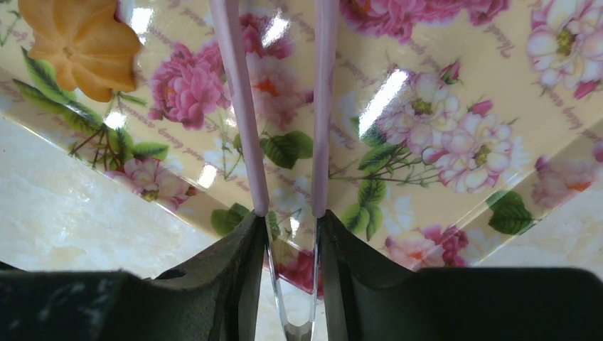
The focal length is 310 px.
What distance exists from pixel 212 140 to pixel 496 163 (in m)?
0.131

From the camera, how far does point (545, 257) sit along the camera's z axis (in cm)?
16.9

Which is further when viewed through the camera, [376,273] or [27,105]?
[27,105]

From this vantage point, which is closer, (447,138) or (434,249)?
(447,138)

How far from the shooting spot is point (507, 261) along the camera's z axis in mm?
172

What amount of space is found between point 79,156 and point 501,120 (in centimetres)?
18.5

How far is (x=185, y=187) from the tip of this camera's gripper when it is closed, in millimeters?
55

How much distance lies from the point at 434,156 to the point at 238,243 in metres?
0.096

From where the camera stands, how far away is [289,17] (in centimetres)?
11.5

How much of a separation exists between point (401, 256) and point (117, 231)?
0.161 m

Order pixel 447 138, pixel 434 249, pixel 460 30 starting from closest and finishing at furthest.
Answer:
pixel 460 30
pixel 447 138
pixel 434 249

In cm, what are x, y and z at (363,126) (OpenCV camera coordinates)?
(2.7, -2.0, 13.4)

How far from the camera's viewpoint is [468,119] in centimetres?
13.1

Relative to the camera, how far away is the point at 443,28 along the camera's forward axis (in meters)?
0.115

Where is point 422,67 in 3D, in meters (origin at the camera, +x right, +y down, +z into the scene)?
(0.048, -0.042, 0.122)

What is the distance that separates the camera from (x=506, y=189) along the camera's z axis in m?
0.147

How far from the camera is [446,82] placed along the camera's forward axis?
4.89 inches

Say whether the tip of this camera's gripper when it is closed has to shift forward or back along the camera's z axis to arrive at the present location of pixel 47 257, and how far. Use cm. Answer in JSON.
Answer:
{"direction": "forward", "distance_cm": 3.8}

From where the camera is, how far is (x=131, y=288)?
3.4 centimetres

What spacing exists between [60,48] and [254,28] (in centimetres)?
7.2

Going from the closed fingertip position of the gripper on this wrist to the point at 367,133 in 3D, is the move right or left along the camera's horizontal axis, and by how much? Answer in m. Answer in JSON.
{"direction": "right", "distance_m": 0.033}

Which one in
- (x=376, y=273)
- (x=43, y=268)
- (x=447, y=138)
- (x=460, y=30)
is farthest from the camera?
(x=43, y=268)

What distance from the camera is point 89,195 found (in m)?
0.164

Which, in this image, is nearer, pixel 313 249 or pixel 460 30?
pixel 460 30

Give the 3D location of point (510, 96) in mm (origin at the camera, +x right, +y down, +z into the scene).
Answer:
(87, -32, 126)

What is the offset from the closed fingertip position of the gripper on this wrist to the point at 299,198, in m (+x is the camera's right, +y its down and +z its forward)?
(0.003, -0.008, 0.005)

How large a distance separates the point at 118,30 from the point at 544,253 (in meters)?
0.233
